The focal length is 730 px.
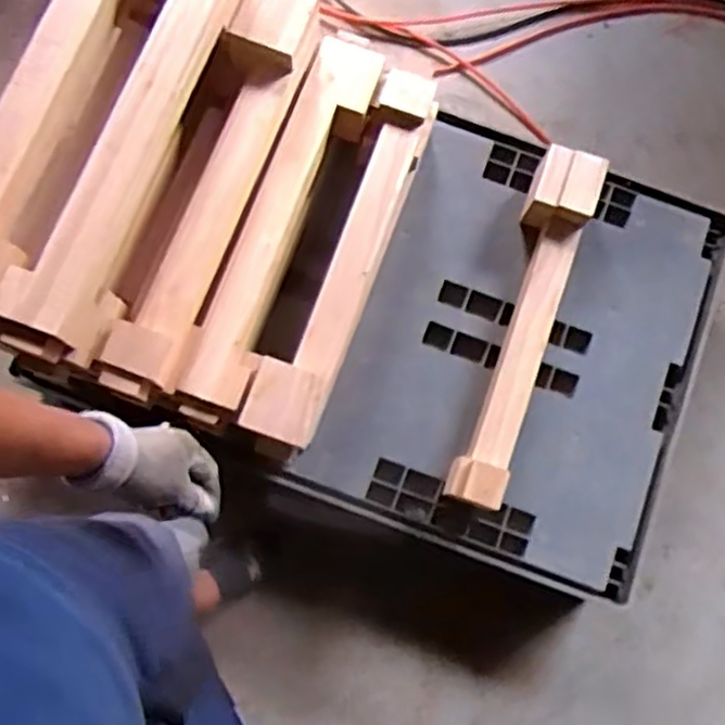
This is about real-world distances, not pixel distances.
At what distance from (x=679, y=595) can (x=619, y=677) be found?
0.20 meters

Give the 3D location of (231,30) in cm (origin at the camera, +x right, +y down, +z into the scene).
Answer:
(-21.0, -53.3, 118.0)

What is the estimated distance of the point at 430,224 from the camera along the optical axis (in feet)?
4.78

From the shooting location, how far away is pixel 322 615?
1.35m

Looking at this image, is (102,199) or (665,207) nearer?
(102,199)

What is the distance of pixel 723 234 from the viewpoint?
1438mm

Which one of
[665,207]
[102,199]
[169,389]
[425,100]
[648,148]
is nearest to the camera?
[102,199]

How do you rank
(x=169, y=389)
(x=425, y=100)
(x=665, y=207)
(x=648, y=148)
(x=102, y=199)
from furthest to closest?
1. (x=648, y=148)
2. (x=665, y=207)
3. (x=425, y=100)
4. (x=169, y=389)
5. (x=102, y=199)

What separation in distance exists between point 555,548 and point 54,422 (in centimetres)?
95.9

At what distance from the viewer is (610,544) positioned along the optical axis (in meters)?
1.29

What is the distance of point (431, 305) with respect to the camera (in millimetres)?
1408

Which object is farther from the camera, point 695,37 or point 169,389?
point 695,37

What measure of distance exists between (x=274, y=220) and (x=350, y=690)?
0.86m

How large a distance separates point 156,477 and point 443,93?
128.7 cm

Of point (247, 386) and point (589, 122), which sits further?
point (589, 122)

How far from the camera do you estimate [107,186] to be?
1.03 m

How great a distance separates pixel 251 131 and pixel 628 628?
1.16 metres

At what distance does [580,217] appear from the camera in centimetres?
134.5

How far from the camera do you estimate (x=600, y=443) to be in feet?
4.38

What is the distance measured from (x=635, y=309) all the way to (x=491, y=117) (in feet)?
1.97

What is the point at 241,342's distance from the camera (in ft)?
3.98

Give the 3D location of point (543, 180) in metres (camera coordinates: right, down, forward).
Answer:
(0.333, -0.335, 1.355)

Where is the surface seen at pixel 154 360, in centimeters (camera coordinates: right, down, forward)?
(-30.9, -0.2, 109.3)
